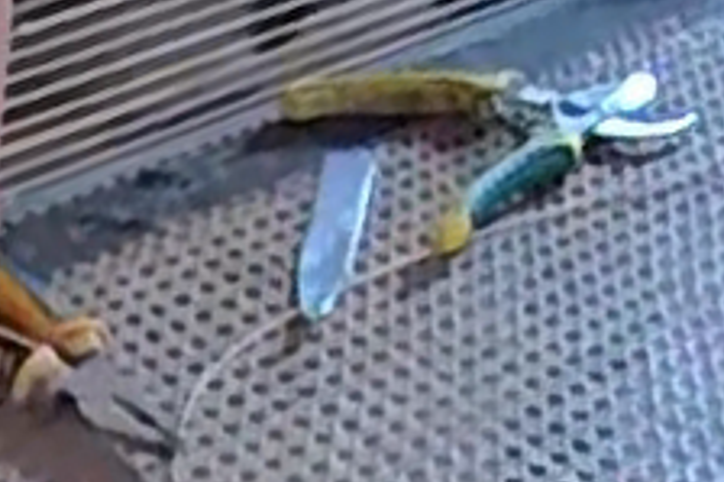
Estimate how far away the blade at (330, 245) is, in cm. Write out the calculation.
Edge pixels: (355, 147), (310, 324)
Real size parallel to the image plane ≈ 8.2 cm
Size in pixels = √((355 - 310)² + (324 - 147)²) = 183 px
Focal length ≈ 1890 px
Depth = focal length · real size / size in pixels = 1890 · 8.2 / 183 = 84.7 cm
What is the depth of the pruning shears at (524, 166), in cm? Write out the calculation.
Edge pixels: (281, 119), (696, 119)
Real size parallel to the image plane ≈ 20.3 cm
Size in pixels = 696 - 281 = 415 px
Depth = focal length · real size / size in pixels = 1890 · 20.3 / 415 = 92.5 cm
